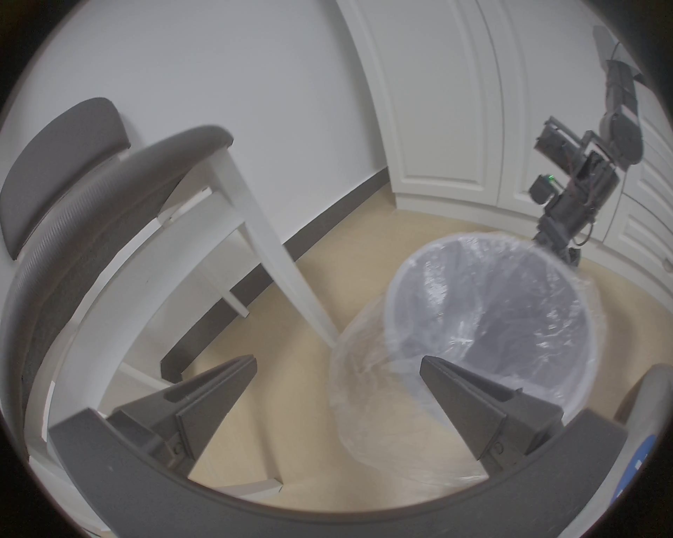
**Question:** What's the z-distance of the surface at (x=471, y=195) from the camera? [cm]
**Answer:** 48.7

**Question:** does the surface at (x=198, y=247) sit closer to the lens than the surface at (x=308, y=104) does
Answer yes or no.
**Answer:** yes

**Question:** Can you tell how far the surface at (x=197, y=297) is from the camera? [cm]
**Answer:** 46.9

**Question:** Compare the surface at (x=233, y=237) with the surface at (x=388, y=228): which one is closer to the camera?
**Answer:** surface at (x=233, y=237)

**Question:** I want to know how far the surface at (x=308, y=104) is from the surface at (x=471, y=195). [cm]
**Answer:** 66.2

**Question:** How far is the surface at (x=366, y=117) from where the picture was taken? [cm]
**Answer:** 73.4

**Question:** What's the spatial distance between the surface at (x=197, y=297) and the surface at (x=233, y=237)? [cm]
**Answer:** 22.0

